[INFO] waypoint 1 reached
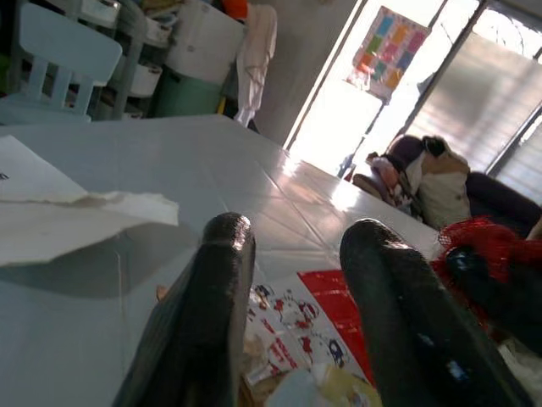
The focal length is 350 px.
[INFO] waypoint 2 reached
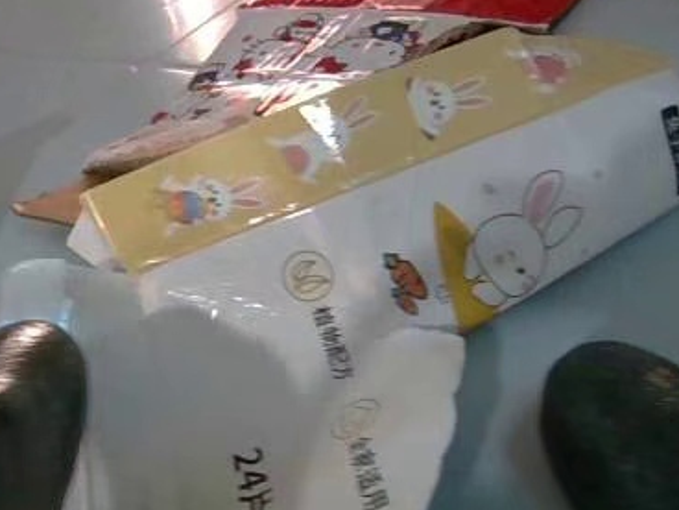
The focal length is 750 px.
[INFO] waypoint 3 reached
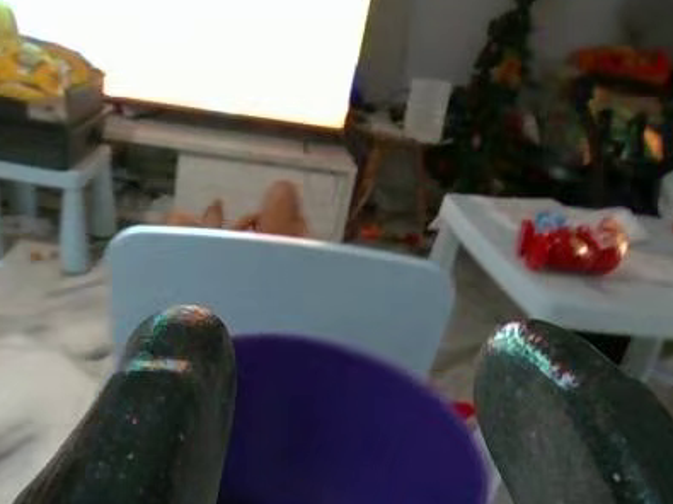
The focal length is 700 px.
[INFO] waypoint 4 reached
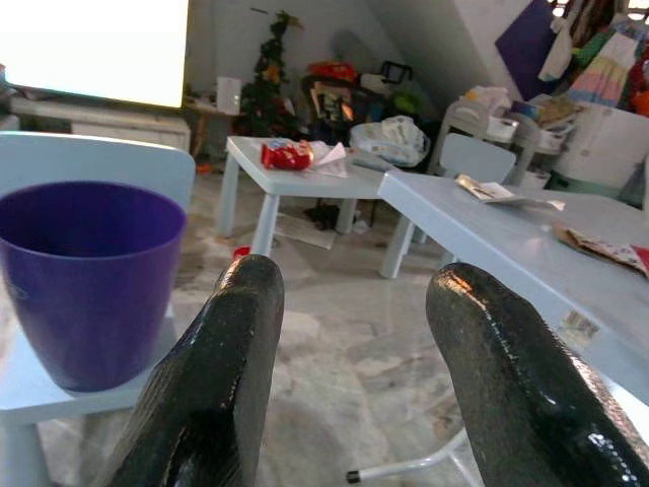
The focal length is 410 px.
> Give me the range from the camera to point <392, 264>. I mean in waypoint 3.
about 29.8 in
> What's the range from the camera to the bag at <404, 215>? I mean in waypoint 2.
about 5.0 in
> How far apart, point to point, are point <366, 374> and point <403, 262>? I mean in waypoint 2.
about 0.8 in
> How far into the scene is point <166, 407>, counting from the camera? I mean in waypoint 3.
about 2.7 in
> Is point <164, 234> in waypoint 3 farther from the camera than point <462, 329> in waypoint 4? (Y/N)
Y
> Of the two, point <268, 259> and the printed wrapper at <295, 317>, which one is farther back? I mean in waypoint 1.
point <268, 259>
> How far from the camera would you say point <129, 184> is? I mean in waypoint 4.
about 34.3 in
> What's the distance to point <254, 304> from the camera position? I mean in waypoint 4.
about 2.9 in
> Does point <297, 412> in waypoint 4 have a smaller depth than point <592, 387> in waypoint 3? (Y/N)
N
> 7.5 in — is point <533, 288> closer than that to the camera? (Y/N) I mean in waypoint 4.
N
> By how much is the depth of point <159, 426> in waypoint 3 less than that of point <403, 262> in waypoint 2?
2.4 in
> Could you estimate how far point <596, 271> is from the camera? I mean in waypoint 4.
about 20.5 in
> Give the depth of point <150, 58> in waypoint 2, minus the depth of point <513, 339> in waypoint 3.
8.1 in
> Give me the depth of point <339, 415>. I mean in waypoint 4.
about 44.6 in
